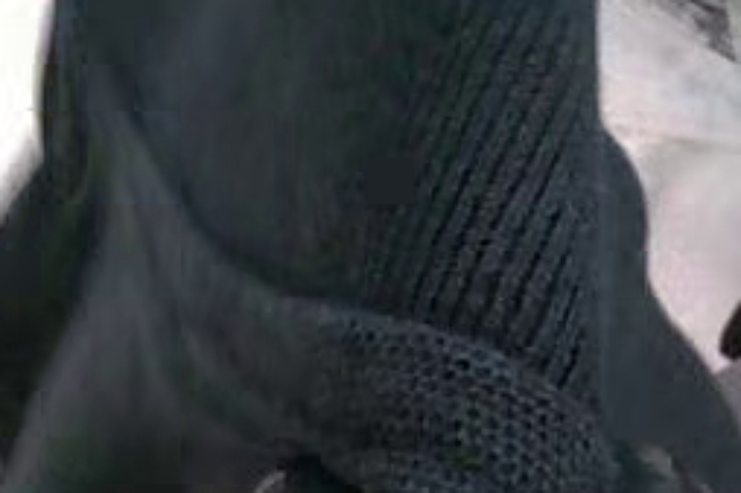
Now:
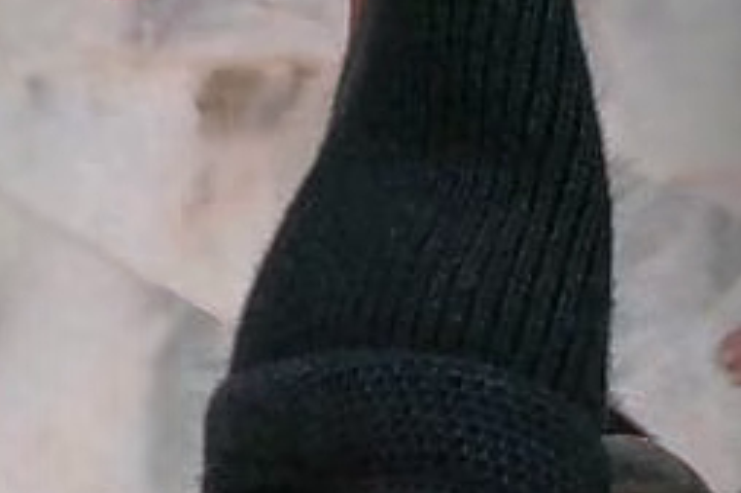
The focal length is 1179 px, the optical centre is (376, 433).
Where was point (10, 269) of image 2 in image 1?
out of view
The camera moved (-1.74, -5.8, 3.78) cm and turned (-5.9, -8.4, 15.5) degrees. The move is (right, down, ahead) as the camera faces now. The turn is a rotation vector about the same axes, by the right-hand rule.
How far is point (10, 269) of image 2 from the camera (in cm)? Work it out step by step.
Same point in image 1: out of view, so can't triangulate
Depth: about 101.5 cm
